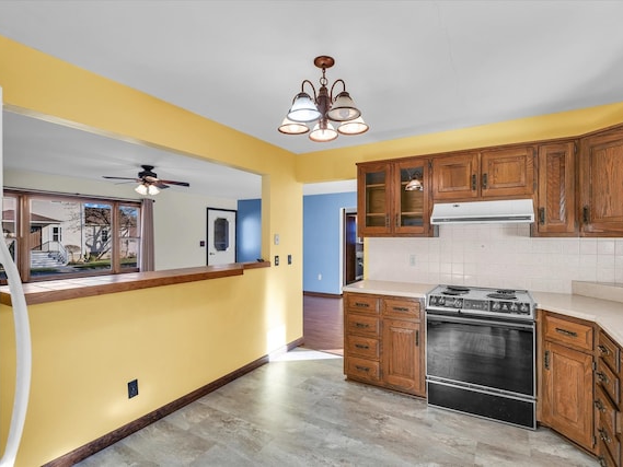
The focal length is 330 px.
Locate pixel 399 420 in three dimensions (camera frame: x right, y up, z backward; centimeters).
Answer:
(67, -142, -252)

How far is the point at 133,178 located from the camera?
5346 millimetres

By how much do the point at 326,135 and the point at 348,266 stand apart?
5.38 m

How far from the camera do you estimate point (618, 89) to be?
2.27 m

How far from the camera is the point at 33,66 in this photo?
1.91 metres

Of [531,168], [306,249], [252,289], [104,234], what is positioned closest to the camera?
[531,168]

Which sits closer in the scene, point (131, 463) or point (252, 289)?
point (131, 463)

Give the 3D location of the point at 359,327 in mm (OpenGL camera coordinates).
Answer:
(454, -879, -3105)

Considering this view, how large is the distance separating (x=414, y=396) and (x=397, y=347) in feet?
1.41

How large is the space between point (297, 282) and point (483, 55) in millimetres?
3085

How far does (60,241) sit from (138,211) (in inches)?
54.1

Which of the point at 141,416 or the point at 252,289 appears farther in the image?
the point at 252,289

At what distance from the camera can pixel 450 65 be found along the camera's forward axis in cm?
202

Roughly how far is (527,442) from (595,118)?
2.51 m

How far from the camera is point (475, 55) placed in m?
1.91

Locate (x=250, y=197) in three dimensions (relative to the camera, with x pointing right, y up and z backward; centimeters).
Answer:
(-149, 89, -827)

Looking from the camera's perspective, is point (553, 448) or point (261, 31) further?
point (553, 448)

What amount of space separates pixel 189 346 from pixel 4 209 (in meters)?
4.14

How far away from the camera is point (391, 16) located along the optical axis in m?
1.59

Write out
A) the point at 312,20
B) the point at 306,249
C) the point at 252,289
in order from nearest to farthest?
the point at 312,20 < the point at 252,289 < the point at 306,249

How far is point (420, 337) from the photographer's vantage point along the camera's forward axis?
110 inches

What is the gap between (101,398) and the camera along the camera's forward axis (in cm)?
227

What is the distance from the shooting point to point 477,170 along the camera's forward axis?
2849 mm
